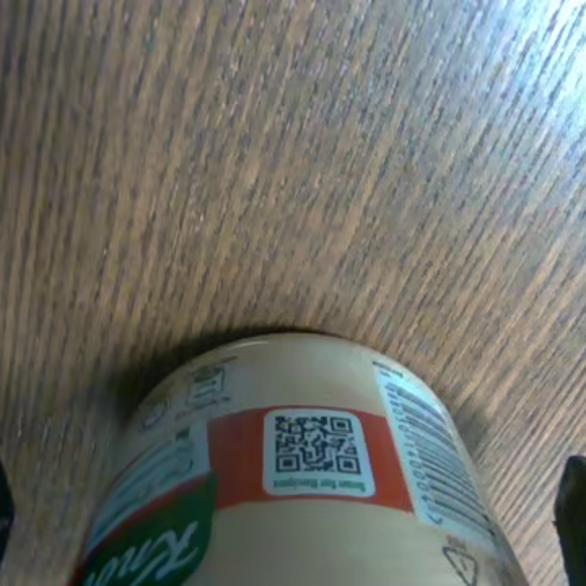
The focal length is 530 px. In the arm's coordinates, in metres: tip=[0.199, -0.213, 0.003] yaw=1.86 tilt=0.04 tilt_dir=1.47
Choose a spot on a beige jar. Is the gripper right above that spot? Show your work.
Beige jar: pixel (297, 481)
Going straight down, the gripper lands at: (286, 431)
Gap right in the image ~ 0.000 m
Gap up in the image ~ 0.026 m (measured in the arm's xy plane; from this camera angle, the point appears below the landing spot)
Image right, in the arm's axes = (cos(yaw), sin(yaw)) = (cos(1.86), sin(1.86)) = (-0.285, 0.958)
Image up, in the arm's axes = (-sin(yaw), cos(yaw)) = (-0.958, -0.285)
Move = gap right * image right + gap up * image up = 0.000 * (-0.285, 0.958) + 0.026 * (-0.958, -0.285) = (-0.025, -0.007) m
Goal = tip + move = (0.199, -0.213) + (-0.025, -0.007) = (0.174, -0.220) m
Length of the move = sqrt((-0.025)**2 + (-0.007)**2) = 0.026 m
Lined up (within 0.02 m)? 0.026 >= 0.02, so no
